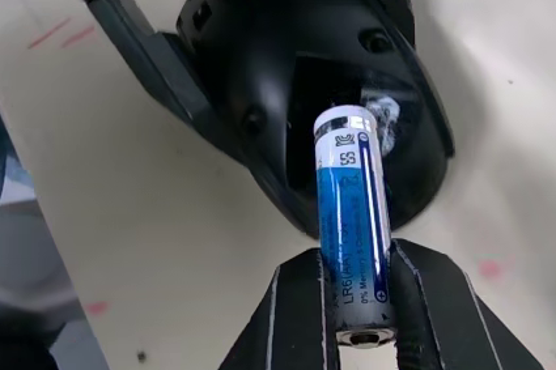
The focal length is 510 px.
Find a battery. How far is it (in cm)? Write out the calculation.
Location: (353, 220)
Endpoints: (319, 230), (389, 223)
Size in pixels = √((389 - 319)² + (230 - 223)²) = 70 px
Actual size ≈ 1.4 cm
Distance = focal length × actual size / size in pixels = 510 × 1.4 / 70 = 10.2 cm
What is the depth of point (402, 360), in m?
0.080
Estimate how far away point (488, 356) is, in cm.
6.6
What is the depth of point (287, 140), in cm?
14.5
